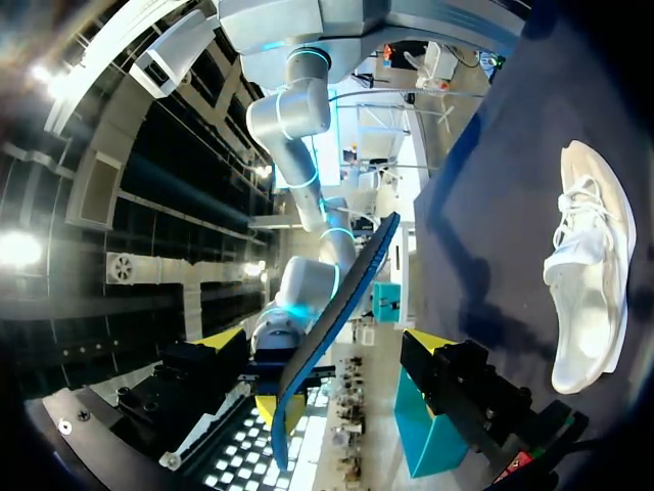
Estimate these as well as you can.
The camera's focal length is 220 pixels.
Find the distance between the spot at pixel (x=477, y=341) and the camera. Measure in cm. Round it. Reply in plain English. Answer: The estimated depth of the spot at pixel (x=477, y=341) from the camera is 41 centimetres.
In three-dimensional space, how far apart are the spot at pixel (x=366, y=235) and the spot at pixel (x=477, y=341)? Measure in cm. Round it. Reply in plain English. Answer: The distance from the spot at pixel (x=366, y=235) to the spot at pixel (x=477, y=341) is 481 centimetres.
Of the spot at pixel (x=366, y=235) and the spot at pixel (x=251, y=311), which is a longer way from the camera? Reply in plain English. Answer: Of the spot at pixel (x=366, y=235) and the spot at pixel (x=251, y=311), the more distant from the viewpoint is the spot at pixel (x=251, y=311).
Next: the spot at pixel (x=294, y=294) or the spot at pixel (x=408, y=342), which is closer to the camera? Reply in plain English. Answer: Between the spot at pixel (x=294, y=294) and the spot at pixel (x=408, y=342), the lens is nearest to the spot at pixel (x=408, y=342).
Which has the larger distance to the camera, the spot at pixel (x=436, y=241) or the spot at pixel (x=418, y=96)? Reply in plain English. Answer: Depth comparison of the spot at pixel (x=436, y=241) and the spot at pixel (x=418, y=96): the farther is the spot at pixel (x=418, y=96).
